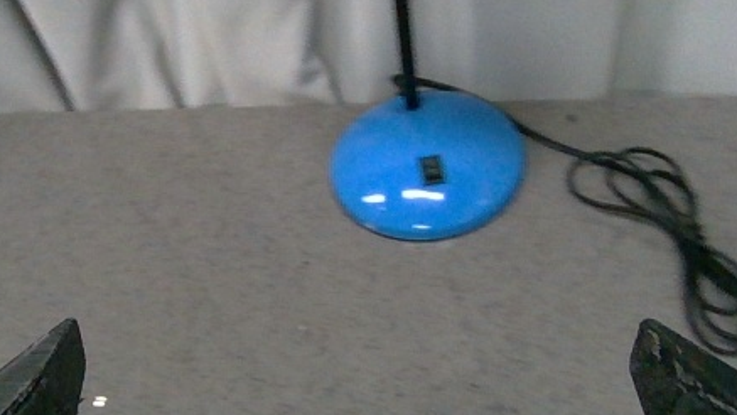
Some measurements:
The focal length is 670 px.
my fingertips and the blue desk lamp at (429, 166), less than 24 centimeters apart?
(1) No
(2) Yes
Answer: (1) No
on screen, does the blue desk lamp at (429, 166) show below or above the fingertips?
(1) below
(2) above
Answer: (2) above
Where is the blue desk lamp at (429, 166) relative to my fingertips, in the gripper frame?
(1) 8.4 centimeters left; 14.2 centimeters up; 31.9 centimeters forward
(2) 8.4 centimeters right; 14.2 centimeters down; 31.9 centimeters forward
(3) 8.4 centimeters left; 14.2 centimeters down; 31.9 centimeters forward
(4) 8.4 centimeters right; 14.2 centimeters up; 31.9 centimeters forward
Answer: (2) 8.4 centimeters right; 14.2 centimeters down; 31.9 centimeters forward
